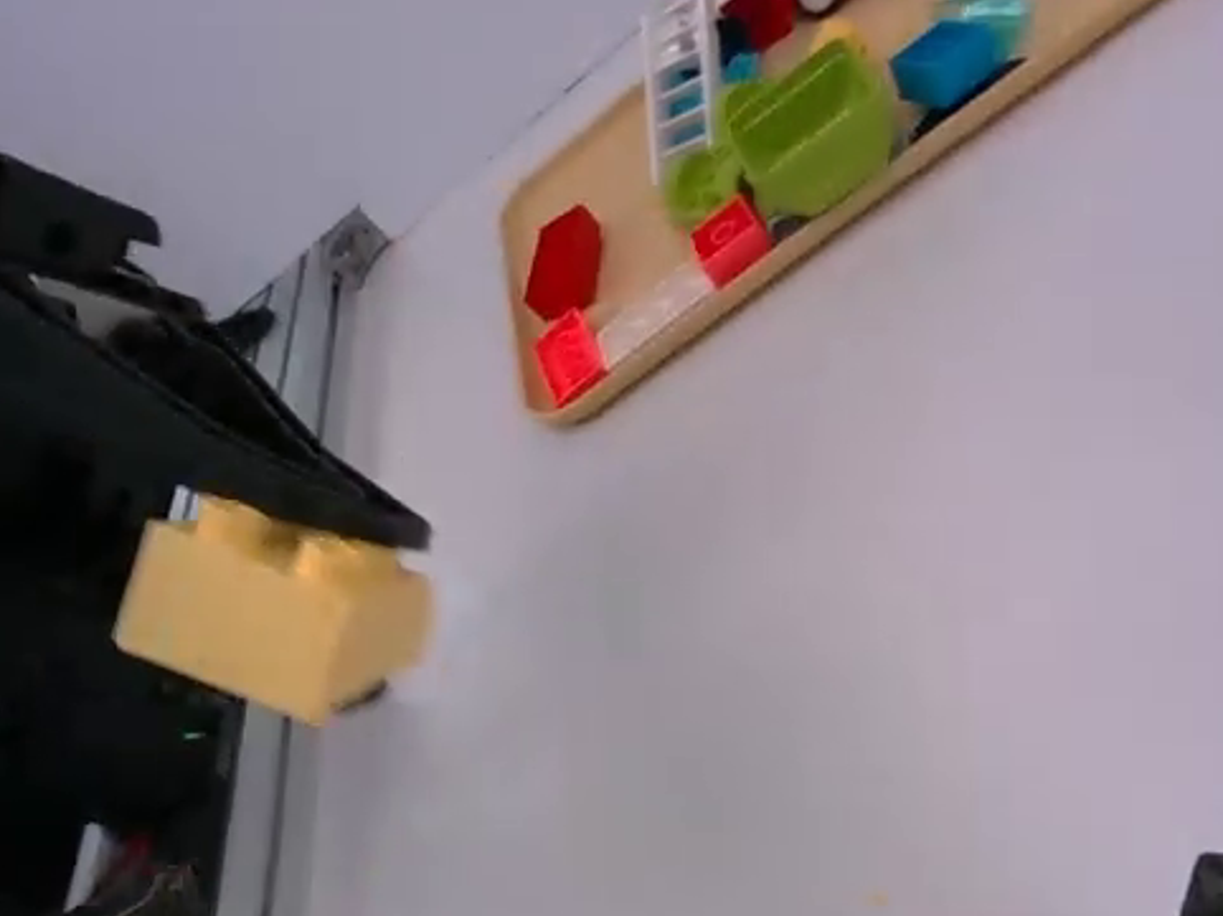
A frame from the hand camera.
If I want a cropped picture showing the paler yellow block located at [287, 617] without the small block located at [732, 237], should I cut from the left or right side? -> right
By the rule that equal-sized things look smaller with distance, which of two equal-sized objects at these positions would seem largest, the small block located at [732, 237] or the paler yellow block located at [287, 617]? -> the paler yellow block
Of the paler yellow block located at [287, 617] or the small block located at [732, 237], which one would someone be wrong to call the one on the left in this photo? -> the small block
